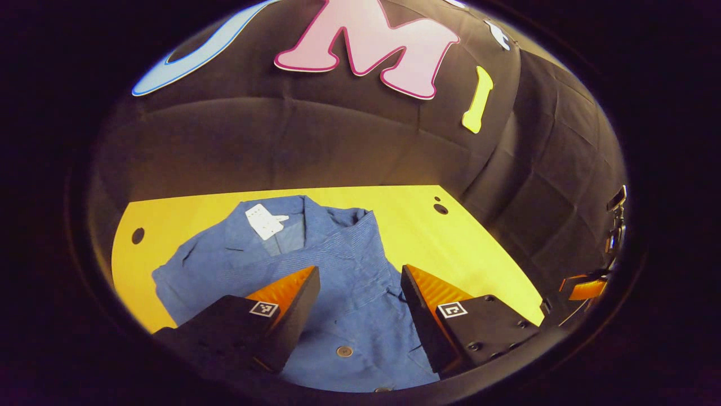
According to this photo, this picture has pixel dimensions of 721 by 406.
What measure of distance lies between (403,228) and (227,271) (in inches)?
14.99

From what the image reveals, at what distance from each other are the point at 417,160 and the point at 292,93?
1.319ft

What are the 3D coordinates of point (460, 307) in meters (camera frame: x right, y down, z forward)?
(0.051, 0.057, 0.069)

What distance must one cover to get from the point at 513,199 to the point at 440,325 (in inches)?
31.78

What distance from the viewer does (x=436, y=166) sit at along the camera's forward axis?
0.56m

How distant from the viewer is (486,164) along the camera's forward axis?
0.63m

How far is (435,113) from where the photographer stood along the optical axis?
0.38 m

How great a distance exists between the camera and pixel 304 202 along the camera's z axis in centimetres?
37.8

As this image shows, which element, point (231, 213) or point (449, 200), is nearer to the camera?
point (231, 213)

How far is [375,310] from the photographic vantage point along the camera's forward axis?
23.2 centimetres

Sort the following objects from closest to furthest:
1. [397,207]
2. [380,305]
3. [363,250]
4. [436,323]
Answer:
[436,323]
[380,305]
[363,250]
[397,207]

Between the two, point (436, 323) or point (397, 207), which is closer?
point (436, 323)

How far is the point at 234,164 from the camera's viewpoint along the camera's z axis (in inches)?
12.55

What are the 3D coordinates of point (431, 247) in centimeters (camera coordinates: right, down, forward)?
(15.7, 9.8, 37.4)

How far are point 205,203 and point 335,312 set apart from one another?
41.0cm

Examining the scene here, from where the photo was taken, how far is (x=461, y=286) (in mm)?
291

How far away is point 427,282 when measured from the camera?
10.9cm

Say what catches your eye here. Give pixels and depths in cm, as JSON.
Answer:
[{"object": "folded-in sleeve", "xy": [315, 256], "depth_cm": 29.0}]
